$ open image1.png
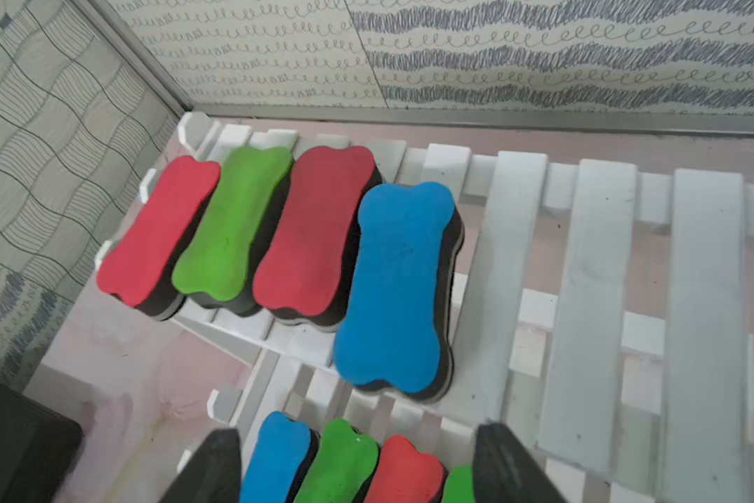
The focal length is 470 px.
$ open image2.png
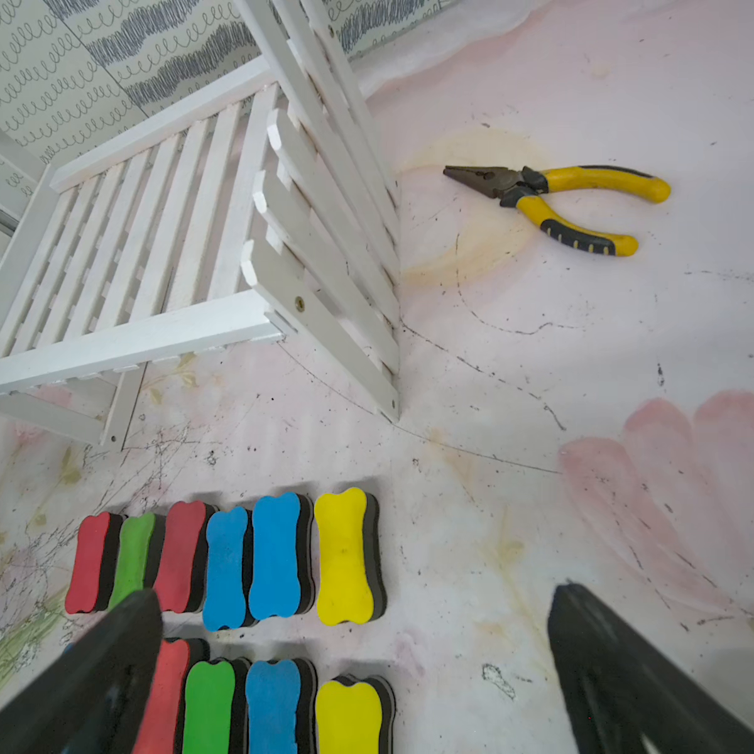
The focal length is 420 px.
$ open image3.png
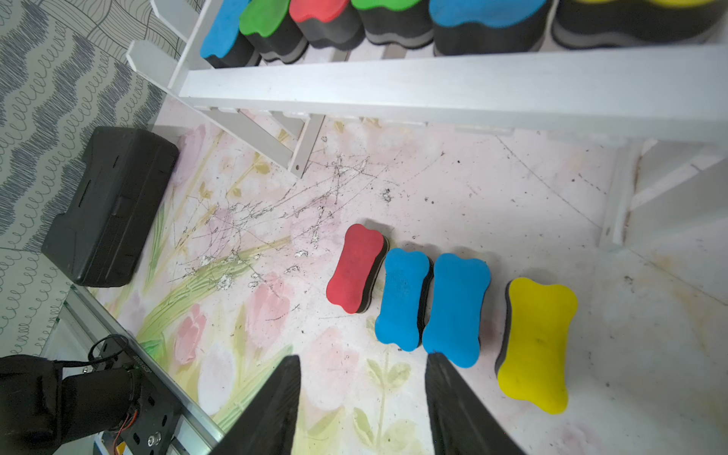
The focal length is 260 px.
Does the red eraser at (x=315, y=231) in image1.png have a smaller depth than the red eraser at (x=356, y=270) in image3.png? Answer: Yes.
